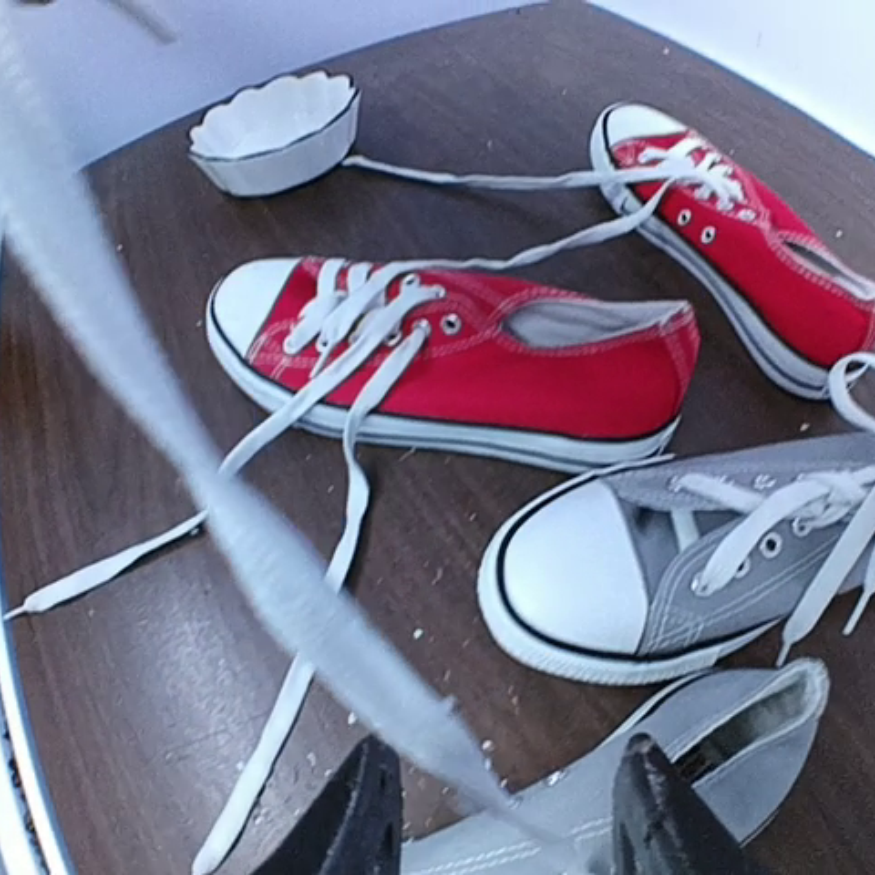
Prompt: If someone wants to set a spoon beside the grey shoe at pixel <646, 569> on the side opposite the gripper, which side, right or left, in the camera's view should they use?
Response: right

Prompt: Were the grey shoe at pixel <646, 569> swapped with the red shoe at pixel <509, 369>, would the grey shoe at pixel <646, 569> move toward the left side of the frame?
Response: yes

